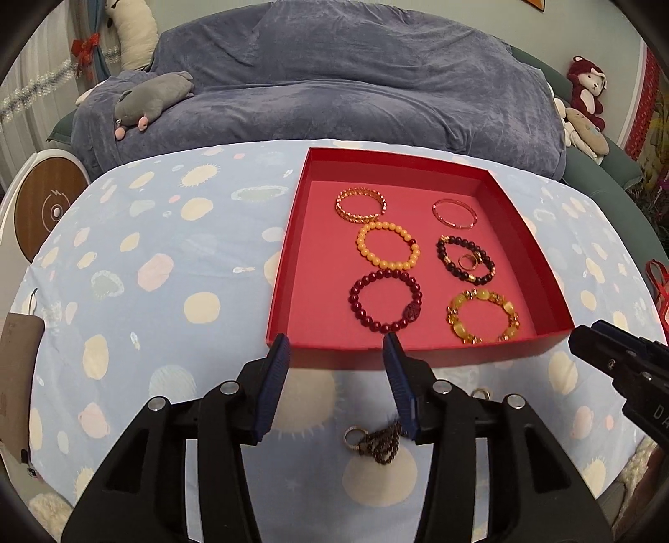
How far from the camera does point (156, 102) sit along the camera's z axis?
0.667m

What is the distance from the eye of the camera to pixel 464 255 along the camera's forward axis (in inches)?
9.65

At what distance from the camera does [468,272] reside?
0.774 feet

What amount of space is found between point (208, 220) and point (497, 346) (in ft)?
1.004

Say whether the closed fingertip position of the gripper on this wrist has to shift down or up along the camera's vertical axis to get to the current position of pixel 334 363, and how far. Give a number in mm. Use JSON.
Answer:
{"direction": "down", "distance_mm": 25}

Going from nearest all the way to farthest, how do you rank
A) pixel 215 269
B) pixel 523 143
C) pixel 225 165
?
pixel 215 269, pixel 225 165, pixel 523 143

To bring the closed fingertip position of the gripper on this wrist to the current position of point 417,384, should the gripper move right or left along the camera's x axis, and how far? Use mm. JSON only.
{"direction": "right", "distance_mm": 29}

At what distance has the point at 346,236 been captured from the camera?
258 mm

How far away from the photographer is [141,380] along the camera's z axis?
0.497ft

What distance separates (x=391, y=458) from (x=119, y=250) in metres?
0.356

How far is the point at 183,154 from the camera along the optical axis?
394mm

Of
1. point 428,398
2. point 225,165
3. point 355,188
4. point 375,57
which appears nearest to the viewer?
point 428,398

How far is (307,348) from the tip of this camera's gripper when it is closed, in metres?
0.018

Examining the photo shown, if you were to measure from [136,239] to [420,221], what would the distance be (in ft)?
1.133

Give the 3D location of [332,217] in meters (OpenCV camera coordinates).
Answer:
(-0.002, -0.058, 0.274)

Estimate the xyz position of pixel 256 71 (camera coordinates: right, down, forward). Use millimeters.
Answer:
(-374, -950, 907)

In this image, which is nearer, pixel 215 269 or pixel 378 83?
pixel 215 269

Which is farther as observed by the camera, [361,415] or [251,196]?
[251,196]

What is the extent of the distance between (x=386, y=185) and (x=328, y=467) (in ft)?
1.024

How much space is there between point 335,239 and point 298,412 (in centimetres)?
16.4

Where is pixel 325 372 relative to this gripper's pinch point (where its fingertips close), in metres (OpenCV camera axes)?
(-0.006, 0.037, 0.044)

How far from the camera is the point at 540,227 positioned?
0.298 m

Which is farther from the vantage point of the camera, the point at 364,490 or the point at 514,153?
the point at 514,153

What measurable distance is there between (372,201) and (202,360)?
246 mm

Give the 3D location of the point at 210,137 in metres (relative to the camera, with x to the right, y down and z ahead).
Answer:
(-0.421, -0.454, 0.710)

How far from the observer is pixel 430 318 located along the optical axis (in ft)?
0.665

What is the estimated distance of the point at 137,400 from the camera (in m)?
0.141
